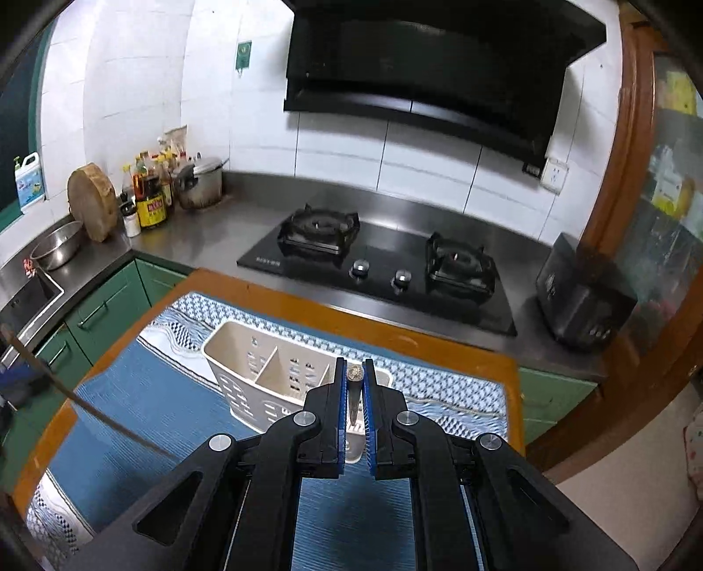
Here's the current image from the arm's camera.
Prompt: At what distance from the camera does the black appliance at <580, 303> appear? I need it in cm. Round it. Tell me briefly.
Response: 49 cm.

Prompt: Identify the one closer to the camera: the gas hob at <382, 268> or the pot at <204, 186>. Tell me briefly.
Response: The gas hob is closer to the camera.

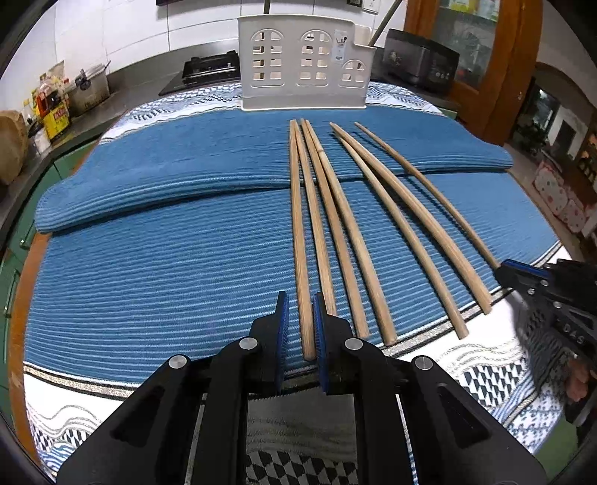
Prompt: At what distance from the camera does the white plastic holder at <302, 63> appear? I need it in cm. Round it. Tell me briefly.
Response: 23 cm.

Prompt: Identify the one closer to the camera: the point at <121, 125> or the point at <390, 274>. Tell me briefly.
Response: The point at <390, 274> is closer to the camera.

